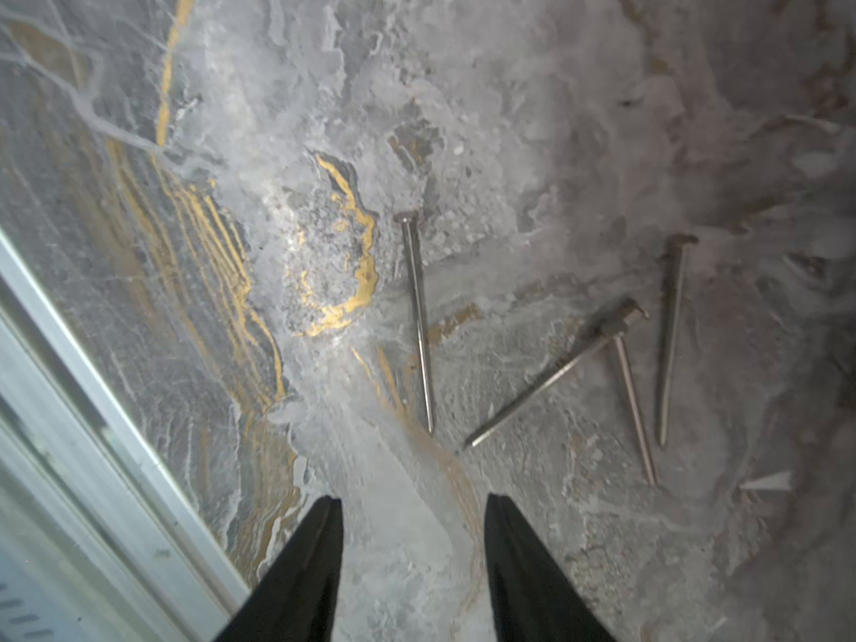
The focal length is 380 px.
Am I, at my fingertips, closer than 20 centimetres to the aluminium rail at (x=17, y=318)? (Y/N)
Y
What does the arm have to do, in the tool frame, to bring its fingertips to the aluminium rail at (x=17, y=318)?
left 13.1 centimetres, up 3.0 centimetres, forward 4.2 centimetres
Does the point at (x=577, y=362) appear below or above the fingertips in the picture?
above
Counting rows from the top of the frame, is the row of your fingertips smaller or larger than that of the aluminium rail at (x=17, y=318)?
larger
